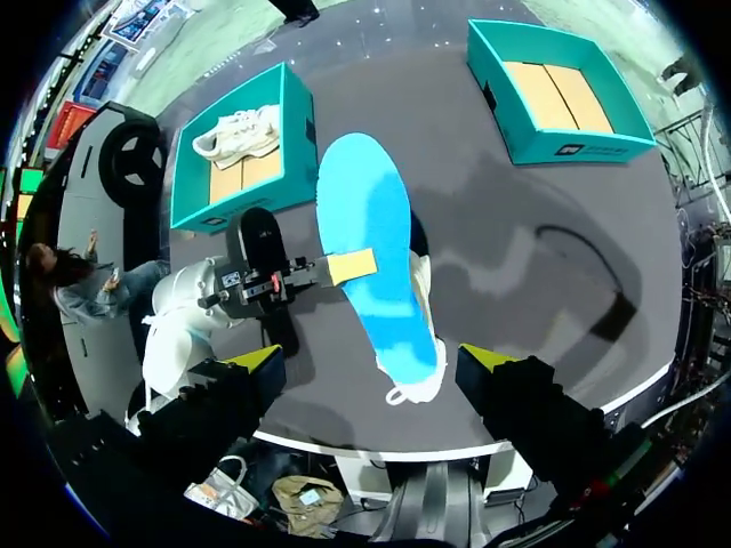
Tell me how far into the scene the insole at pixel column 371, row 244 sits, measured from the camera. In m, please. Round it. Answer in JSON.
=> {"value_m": 0.22}
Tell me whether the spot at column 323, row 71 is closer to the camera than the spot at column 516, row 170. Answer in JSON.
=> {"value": false}
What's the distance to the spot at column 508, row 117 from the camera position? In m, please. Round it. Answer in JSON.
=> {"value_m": 0.33}
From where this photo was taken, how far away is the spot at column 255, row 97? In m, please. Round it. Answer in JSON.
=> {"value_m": 0.44}
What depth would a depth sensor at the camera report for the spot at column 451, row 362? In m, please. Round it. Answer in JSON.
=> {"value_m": 0.42}
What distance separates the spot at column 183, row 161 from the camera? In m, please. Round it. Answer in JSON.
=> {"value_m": 0.47}
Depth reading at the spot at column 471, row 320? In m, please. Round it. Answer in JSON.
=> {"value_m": 0.41}
